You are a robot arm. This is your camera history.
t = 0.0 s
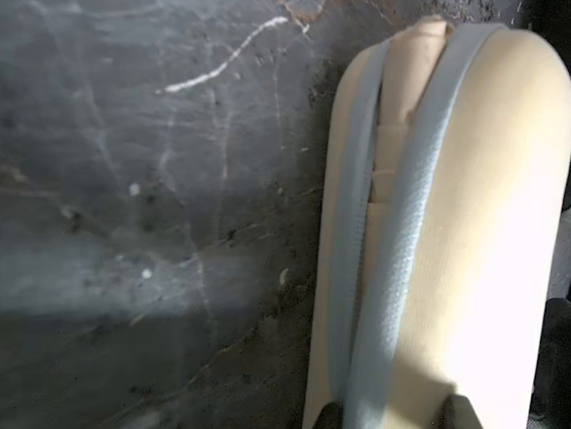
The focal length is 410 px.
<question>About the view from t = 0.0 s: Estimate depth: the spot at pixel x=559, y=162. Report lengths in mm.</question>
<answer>Around 85 mm.</answer>
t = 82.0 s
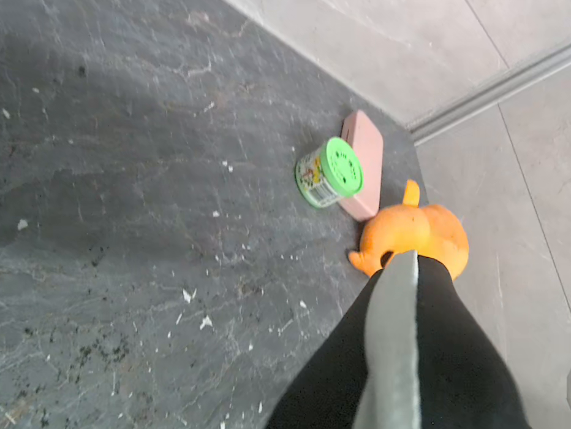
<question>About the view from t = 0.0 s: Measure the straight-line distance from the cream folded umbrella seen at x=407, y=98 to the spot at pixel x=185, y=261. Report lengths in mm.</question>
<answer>Around 54 mm.</answer>
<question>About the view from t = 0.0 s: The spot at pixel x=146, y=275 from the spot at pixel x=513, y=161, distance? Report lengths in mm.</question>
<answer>Around 73 mm.</answer>
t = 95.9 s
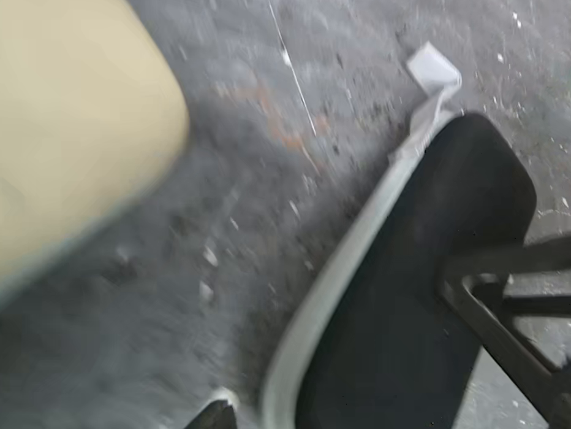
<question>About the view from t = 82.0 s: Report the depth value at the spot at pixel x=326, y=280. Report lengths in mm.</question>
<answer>Around 475 mm.</answer>
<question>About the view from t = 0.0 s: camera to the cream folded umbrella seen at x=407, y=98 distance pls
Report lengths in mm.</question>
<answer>Around 84 mm.</answer>
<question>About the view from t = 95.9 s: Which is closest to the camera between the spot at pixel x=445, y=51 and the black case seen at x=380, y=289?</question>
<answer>The black case seen at x=380, y=289.</answer>
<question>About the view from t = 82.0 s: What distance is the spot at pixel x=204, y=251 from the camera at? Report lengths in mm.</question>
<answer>Around 379 mm.</answer>
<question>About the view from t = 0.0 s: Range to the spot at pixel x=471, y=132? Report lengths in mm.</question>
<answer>Around 76 mm.</answer>
